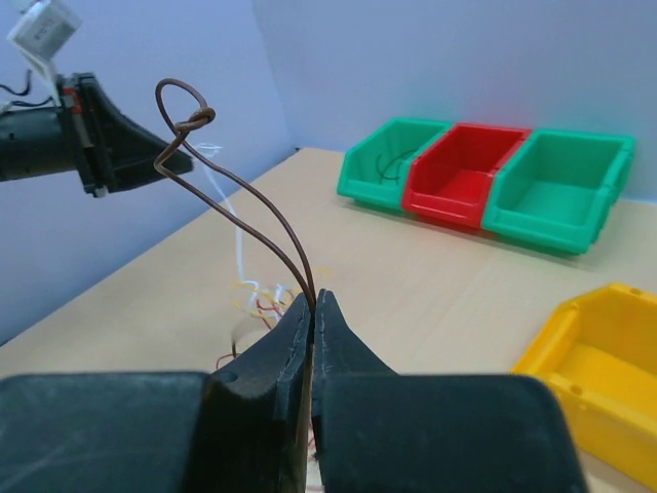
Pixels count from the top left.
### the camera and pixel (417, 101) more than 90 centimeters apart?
No

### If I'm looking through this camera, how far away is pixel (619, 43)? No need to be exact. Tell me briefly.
45 centimeters, roughly.

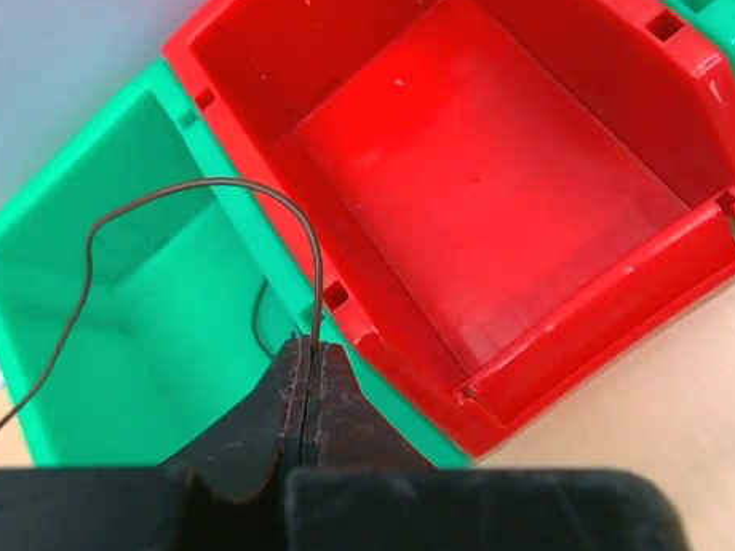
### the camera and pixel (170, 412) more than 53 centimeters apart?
No

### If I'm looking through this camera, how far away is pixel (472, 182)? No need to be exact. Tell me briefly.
25 centimeters, roughly.

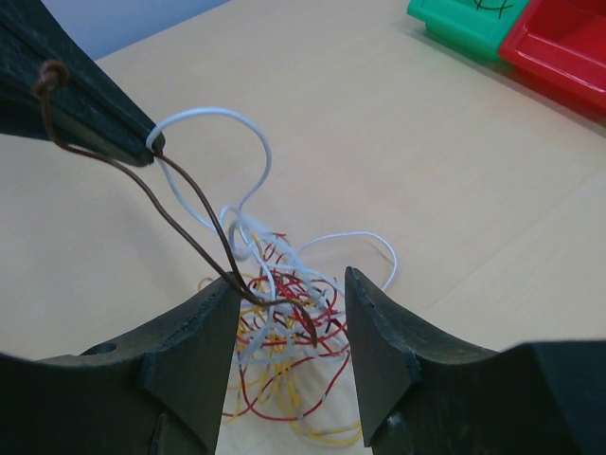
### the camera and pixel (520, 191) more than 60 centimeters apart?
No

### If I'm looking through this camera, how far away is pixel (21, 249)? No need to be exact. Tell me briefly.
33 centimeters, roughly.

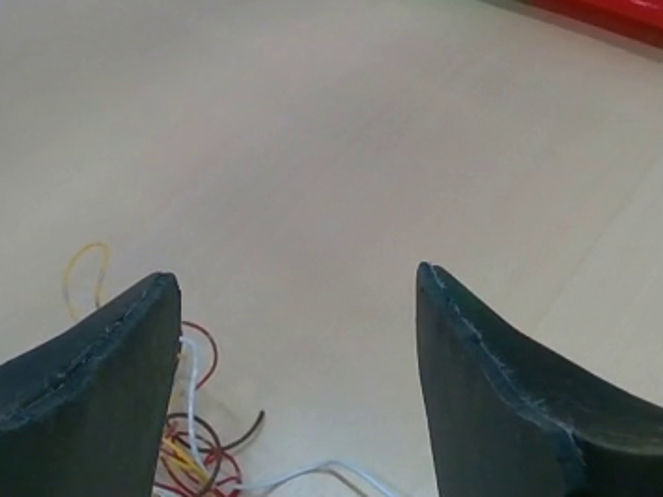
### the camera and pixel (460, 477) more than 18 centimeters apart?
No

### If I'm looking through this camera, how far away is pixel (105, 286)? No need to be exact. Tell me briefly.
39 centimeters, roughly.

